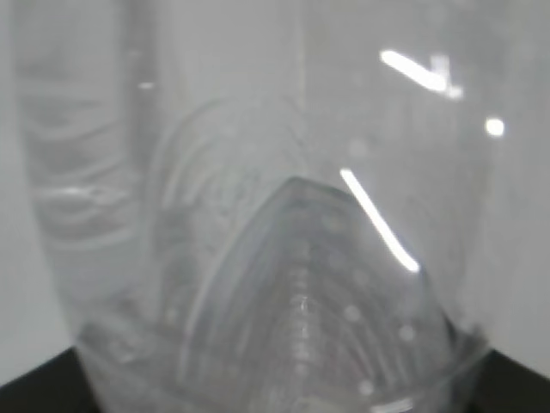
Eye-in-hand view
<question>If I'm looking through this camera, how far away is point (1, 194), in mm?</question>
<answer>It's roughly 283 millimeters from the lens.</answer>
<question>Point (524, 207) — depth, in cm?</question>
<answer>Somewhere near 32.6 centimeters.</answer>
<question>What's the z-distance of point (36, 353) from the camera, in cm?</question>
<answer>Close to 31.2 centimeters.</answer>
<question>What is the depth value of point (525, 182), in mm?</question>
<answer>Estimated at 331 millimeters.</answer>
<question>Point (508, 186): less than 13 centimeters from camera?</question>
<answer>No.</answer>
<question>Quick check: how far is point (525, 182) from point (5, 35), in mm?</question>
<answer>Estimated: 383 millimeters.</answer>
